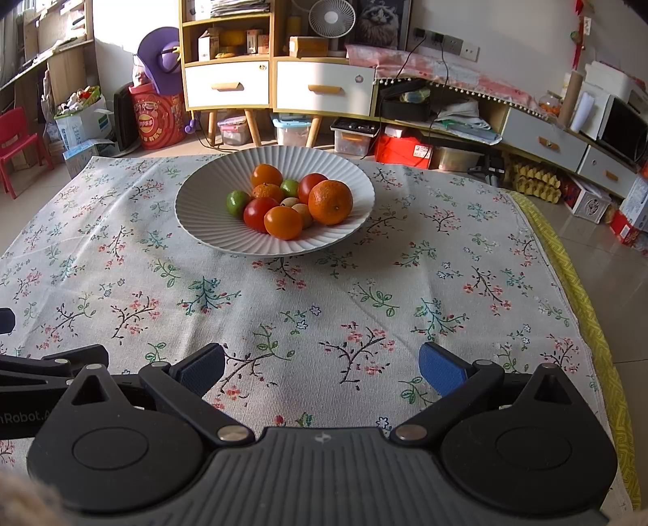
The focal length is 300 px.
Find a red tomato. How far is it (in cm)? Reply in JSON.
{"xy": [257, 208], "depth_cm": 27.9}
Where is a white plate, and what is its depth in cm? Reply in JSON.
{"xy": [201, 212], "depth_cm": 28.6}
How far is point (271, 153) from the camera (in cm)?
36.2
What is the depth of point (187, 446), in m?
0.048
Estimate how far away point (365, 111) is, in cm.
99.9
